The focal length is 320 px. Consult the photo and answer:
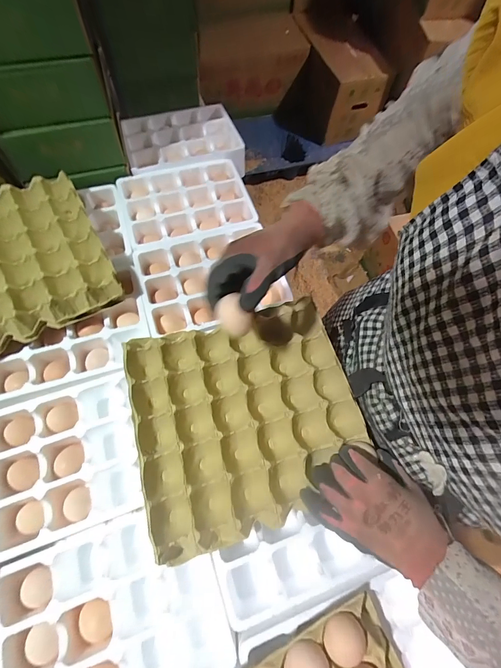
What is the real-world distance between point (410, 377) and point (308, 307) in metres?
0.249

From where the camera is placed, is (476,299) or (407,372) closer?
(476,299)

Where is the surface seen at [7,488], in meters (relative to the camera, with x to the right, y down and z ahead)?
(-0.316, 0.201, 0.417)

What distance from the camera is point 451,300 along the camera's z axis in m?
0.211

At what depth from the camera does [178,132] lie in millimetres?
779

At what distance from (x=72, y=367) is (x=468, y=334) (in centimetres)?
49.8

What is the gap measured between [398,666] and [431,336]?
375 mm

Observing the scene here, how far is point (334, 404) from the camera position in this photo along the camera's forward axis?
17.42 inches

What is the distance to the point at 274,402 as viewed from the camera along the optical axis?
1.464ft

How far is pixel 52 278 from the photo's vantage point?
48.6cm

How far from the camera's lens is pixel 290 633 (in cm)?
36.0

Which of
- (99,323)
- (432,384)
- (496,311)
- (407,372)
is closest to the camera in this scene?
(496,311)

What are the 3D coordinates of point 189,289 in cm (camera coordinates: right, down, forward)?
(-11.3, -8.1, 59.2)

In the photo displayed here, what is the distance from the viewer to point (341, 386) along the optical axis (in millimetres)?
452

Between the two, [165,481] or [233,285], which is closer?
[233,285]

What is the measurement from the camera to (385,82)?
1961 millimetres

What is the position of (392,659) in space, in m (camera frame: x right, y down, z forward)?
(0.155, 0.354, 0.349)

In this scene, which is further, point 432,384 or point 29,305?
point 29,305

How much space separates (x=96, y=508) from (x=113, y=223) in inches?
19.93

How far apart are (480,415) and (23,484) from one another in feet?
1.767

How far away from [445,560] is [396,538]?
0.138 ft

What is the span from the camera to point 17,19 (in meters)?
0.610

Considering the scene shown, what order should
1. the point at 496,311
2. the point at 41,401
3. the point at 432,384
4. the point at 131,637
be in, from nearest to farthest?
the point at 496,311
the point at 432,384
the point at 131,637
the point at 41,401
